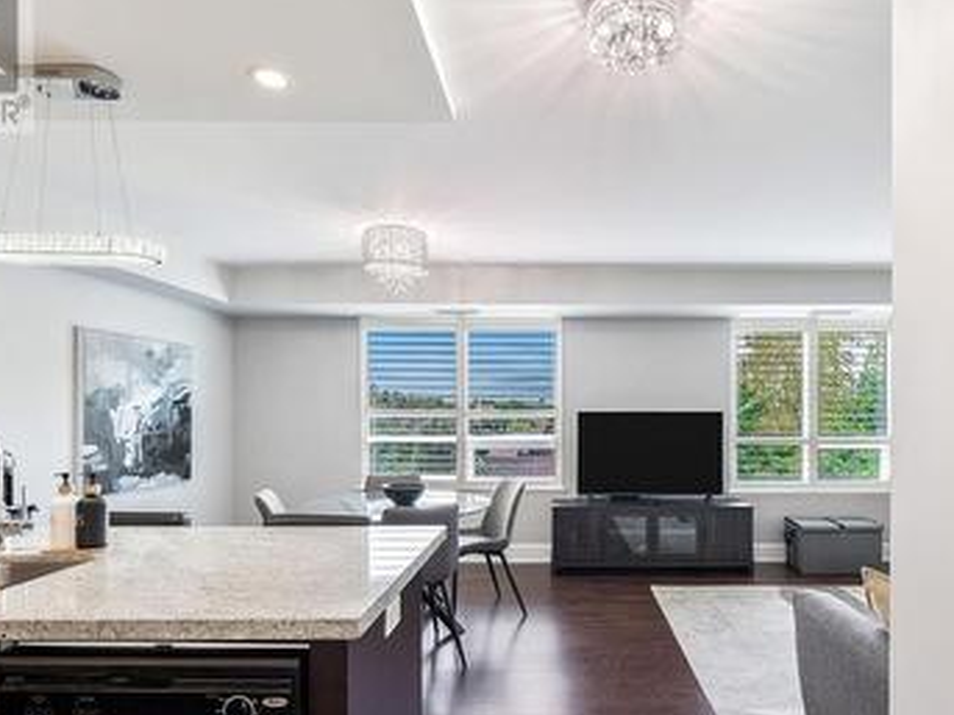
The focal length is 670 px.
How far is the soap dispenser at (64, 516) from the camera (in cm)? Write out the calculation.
Edges: (64, 472), (62, 550)
Physical size ≈ 22.1 cm
Size in the image = sqrt((64 - 62)^2 + (550 - 472)^2) = 78 px
Distance from the camera = focal length * physical size / size in the image = 670 * 22.1 / 78 = 189.8 cm
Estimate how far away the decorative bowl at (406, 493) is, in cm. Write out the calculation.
Edges: (383, 490), (424, 489)
Physical size ≈ 24.4 cm
Size in the image = sqrt((424 - 383)^2 + (490 - 489)^2) = 41 px
Distance from the camera = focal length * physical size / size in the image = 670 * 24.4 / 41 = 398.7 cm
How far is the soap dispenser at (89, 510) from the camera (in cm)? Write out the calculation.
Edges: (91, 473), (91, 549)
Physical size ≈ 21.9 cm
Size in the image = 549 - 473 = 76 px
Distance from the camera = focal length * physical size / size in the image = 670 * 21.9 / 76 = 193.1 cm
